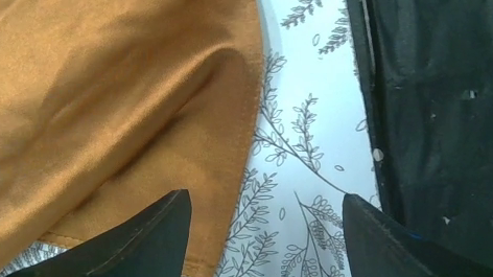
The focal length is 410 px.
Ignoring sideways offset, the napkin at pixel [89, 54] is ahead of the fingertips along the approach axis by 6 cm.
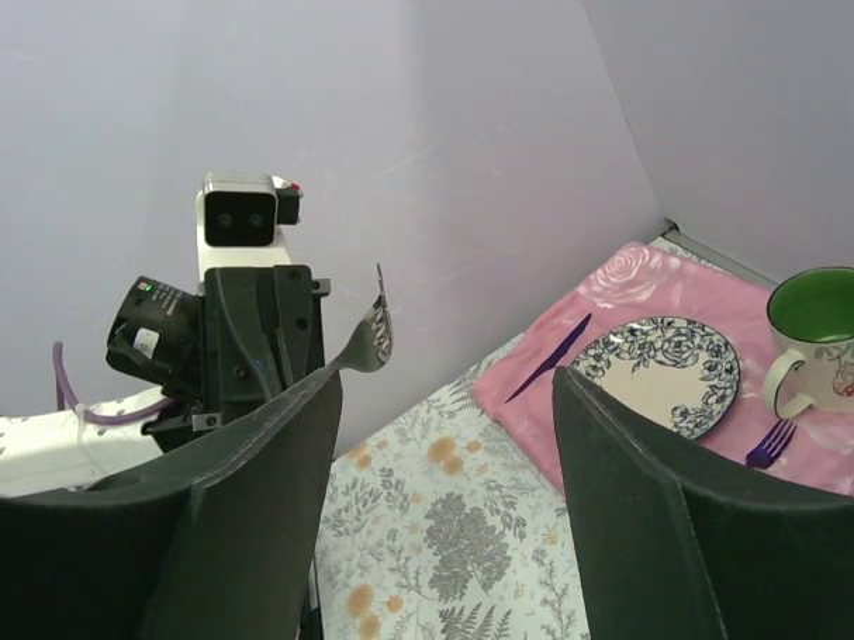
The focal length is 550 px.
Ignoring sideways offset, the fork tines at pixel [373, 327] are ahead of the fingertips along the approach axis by 4 cm.
